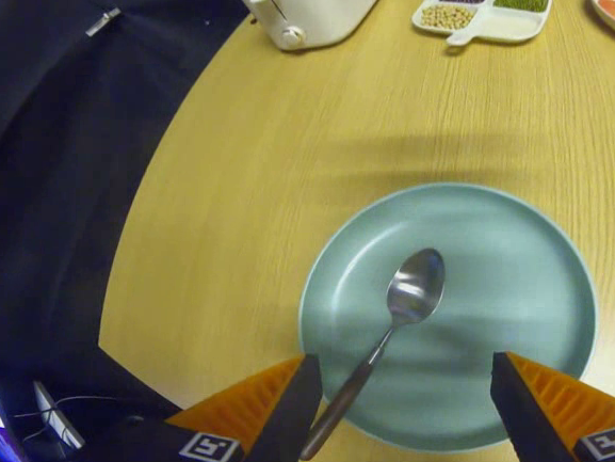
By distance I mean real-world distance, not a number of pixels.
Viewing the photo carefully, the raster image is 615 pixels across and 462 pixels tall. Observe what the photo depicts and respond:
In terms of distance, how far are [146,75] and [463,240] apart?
34.18 inches

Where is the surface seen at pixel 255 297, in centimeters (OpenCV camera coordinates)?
(-4.8, 6.6, 30.3)

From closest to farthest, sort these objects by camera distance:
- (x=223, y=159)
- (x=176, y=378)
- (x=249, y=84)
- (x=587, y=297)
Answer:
(x=587, y=297)
(x=176, y=378)
(x=223, y=159)
(x=249, y=84)

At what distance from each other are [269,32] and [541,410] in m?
0.514

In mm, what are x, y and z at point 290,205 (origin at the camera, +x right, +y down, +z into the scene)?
(-16, -26, 319)

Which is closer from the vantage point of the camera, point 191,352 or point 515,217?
point 515,217

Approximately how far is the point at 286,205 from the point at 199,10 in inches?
30.51

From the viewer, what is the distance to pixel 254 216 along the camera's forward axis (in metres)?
0.337

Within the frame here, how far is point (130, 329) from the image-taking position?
0.392m

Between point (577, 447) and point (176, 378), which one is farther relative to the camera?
point (176, 378)

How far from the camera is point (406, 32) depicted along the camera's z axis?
0.349 metres

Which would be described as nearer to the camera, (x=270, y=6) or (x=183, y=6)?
(x=270, y=6)

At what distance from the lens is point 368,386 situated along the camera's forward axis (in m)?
0.219

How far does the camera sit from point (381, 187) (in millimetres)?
278

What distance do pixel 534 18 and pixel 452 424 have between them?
1.481 ft

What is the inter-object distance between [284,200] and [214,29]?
2.583 ft

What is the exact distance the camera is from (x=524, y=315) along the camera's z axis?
184mm

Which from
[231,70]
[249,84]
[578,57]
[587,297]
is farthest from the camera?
[231,70]

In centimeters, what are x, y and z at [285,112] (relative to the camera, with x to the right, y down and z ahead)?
(-3.2, -15.2, 37.8)

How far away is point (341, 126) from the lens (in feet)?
1.070

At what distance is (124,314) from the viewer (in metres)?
0.408

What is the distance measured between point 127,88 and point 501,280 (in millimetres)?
892

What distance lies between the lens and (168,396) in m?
0.330
